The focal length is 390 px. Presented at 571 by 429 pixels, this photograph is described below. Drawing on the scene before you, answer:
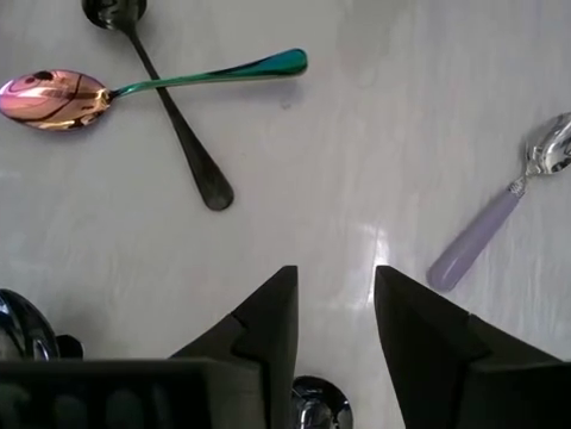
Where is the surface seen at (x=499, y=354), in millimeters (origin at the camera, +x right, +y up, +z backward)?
(34, -22, -59)

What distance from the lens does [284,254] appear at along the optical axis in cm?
25.0

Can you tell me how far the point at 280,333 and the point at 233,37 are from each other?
268 millimetres

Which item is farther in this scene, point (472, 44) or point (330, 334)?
point (472, 44)

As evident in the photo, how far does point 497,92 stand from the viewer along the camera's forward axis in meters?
0.288

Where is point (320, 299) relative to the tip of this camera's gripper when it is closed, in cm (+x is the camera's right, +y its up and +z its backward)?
(0.7, -3.4, -13.6)

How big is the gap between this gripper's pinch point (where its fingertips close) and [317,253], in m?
0.143

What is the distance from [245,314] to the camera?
76 mm

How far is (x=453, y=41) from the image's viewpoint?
11.72 inches

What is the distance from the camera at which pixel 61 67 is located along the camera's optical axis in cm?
27.5

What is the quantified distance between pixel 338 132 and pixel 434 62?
9.8 centimetres

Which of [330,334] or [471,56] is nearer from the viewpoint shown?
[330,334]

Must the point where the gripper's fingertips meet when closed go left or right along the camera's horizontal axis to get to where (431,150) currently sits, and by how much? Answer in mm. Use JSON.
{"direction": "right", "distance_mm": 89}

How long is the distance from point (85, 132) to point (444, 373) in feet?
0.883

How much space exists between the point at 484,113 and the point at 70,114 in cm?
28.5

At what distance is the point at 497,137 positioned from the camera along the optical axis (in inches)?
10.96

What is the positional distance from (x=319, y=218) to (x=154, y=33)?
0.590ft

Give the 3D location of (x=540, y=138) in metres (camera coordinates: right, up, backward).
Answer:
(0.182, 0.054, -0.268)

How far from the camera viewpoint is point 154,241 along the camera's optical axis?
24.9cm

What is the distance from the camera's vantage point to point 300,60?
0.259 metres

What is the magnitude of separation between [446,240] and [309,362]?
0.399 feet

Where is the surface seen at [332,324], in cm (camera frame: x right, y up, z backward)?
(3.0, -6.9, -24.1)

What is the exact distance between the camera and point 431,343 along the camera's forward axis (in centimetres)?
6.9

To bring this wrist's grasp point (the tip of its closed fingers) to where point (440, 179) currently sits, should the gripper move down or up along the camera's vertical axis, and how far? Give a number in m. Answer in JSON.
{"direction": "up", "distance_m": 0.044}
